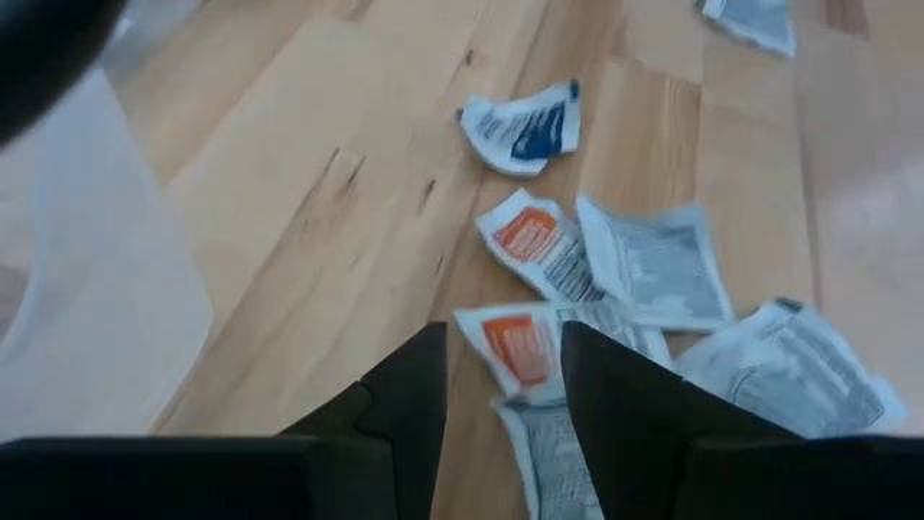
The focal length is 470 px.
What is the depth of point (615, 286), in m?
0.143
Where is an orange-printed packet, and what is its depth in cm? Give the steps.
Location: (530, 236)
Endpoints: (502, 204), (591, 300)
Size in the image = √((591 − 502)² + (300 − 204)²) = 131 px
Real size ≈ 4.4 cm
Distance from the camera = focal length × real size / size in the image = 470 × 4.4 / 131 = 15.8 cm
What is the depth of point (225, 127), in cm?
16.6
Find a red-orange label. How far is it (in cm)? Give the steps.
Location: (521, 340)
Endpoints: (509, 316), (542, 382)
Size in the image = √((542 − 509)² + (382 − 316)²) = 74 px
Real size ≈ 2.1 cm
Distance from the camera = focal length × real size / size in the image = 470 × 2.1 / 74 = 13.3 cm
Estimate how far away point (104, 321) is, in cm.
12.7
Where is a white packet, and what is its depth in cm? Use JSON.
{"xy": [650, 254], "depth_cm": 15.3}
